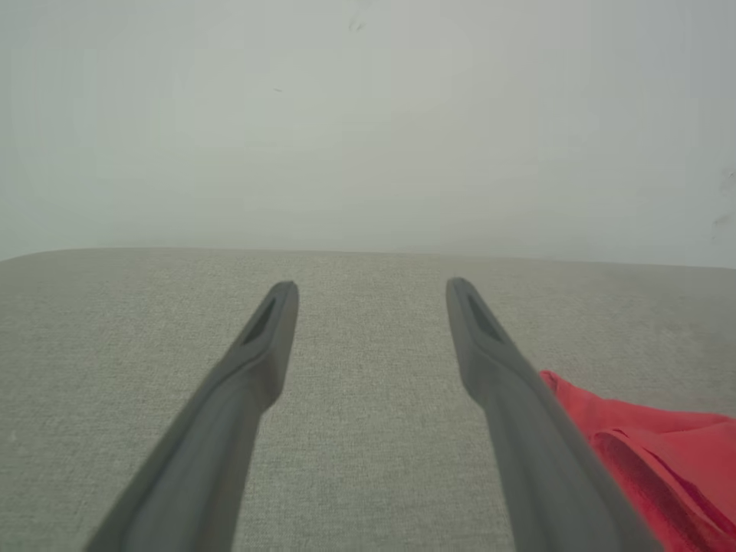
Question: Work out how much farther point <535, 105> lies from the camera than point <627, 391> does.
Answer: 0.287 meters.

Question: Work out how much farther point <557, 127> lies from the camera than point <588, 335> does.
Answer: 0.249 meters.

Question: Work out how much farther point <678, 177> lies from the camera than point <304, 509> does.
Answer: 0.440 meters.

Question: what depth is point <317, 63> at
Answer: 0.523 meters.

